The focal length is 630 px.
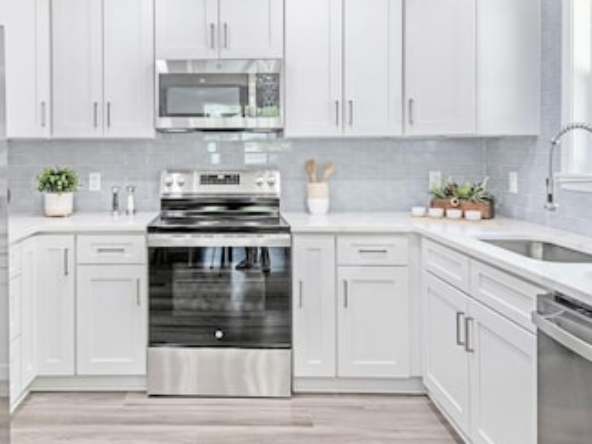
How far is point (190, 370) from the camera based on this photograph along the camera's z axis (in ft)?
10.8

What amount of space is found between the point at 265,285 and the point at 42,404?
50.6 inches

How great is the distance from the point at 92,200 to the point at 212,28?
4.28 ft

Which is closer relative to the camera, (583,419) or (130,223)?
(583,419)

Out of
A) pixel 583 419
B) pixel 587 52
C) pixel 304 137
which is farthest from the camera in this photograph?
pixel 304 137

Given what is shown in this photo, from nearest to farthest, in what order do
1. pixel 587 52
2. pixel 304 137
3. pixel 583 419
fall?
1. pixel 583 419
2. pixel 587 52
3. pixel 304 137

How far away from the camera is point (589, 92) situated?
3113 mm

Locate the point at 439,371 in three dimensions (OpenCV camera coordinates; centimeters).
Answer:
(65, 69, 315)

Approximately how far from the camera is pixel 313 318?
3396 mm

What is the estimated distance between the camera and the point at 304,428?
9.87ft

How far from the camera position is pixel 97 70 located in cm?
347

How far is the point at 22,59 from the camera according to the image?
324 cm

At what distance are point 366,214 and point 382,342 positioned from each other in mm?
802

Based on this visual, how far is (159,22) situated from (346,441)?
2.41m

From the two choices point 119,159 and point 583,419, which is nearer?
point 583,419

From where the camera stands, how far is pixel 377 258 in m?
3.40

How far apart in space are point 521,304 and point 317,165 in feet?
6.43

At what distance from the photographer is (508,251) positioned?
2.66 metres

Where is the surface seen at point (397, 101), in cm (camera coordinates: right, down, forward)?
(57, -70, 369)

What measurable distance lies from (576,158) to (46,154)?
9.61 ft

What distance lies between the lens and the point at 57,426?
2.88m

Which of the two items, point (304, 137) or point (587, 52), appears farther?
point (304, 137)

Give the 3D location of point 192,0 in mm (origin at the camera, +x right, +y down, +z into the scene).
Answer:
(-596, -1280, 3506)
